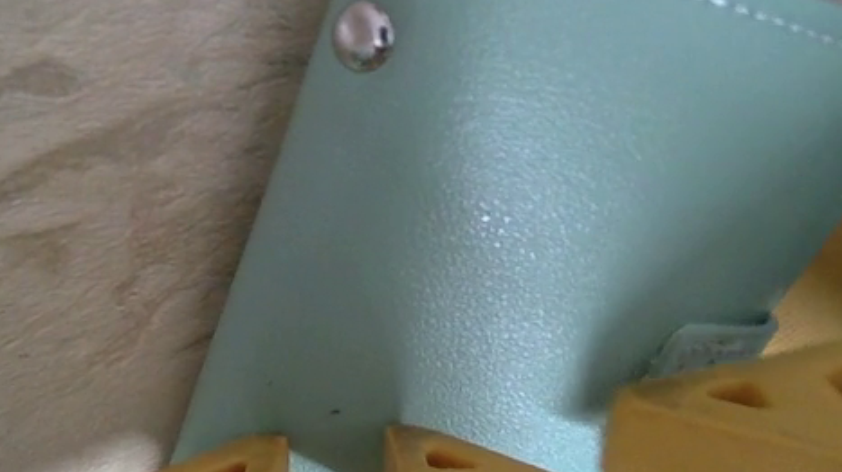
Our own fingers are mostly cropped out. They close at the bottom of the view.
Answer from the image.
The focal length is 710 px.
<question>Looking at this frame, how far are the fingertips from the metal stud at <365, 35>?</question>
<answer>56 millimeters.</answer>
